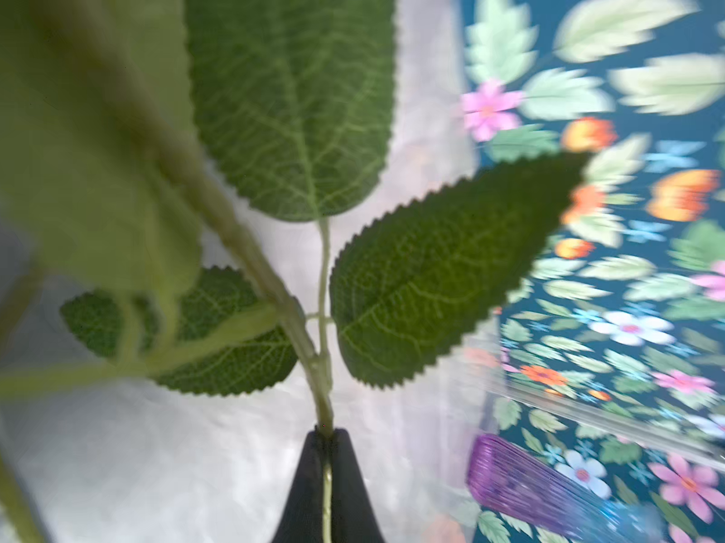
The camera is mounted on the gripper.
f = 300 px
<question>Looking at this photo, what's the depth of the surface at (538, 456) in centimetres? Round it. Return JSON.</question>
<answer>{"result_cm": 79}</answer>
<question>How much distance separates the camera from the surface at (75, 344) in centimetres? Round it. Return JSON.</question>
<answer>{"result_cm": 7}</answer>
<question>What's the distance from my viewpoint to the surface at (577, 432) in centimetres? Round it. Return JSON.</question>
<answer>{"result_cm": 78}</answer>
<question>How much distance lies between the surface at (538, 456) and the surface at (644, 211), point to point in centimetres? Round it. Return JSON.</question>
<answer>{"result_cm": 66}</answer>
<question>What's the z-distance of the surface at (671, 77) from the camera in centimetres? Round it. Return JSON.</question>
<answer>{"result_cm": 26}</answer>
